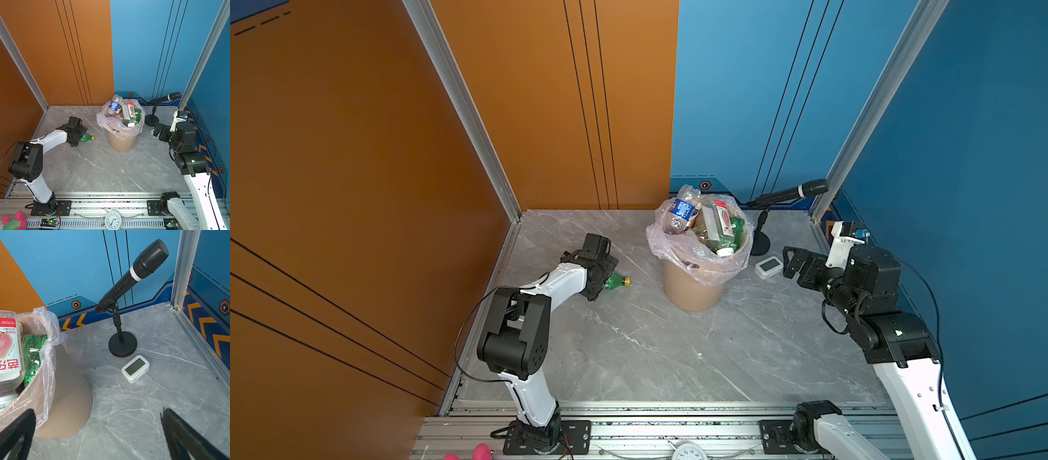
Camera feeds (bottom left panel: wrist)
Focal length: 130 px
How far in the gripper's pointing direction does the little white display gadget @ x=135, y=368 lie beyond the fingertips?
The little white display gadget @ x=135, y=368 is 11.0 in ahead.
Tell me how much farther the gripper must advance to line up with the microphone @ x=134, y=276.
About 9.9 in, forward only.
In the eye-in-hand camera, how far vertically is the microphone @ x=134, y=276 from the gripper's approach line?
Jog 3.1 in up.
